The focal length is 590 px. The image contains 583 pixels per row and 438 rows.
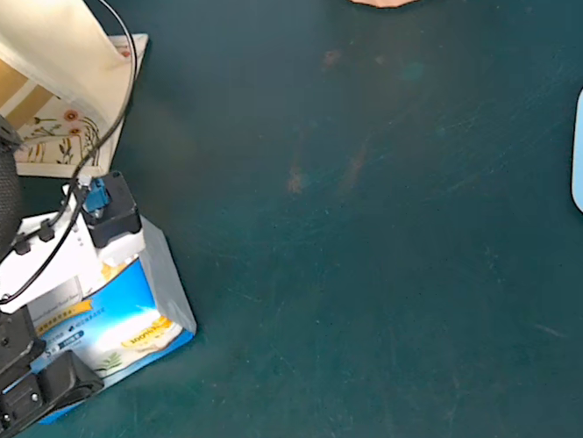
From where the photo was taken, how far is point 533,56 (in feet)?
1.475

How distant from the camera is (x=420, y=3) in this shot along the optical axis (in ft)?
1.612

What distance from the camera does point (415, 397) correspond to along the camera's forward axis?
1.256 ft

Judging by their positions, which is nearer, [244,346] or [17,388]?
[17,388]

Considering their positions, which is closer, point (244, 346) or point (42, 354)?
point (42, 354)

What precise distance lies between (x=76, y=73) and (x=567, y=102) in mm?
389

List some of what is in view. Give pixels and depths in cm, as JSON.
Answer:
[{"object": "blue-and-white tissue pack", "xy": [135, 316], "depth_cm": 35.9}]

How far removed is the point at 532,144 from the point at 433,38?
4.48 inches

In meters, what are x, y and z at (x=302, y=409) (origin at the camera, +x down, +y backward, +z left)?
(0.118, -0.396, -0.007)

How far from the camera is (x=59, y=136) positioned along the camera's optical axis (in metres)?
0.494

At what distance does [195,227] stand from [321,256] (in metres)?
0.105

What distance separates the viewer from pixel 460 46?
0.468 metres

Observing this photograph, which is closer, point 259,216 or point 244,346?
point 244,346

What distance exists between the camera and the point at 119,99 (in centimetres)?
53.1

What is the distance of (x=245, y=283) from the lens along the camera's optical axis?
1.440ft

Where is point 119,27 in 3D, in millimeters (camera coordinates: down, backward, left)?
(-175, -568, 169)

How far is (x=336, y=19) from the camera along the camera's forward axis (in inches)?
19.92

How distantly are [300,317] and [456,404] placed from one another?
4.52 inches
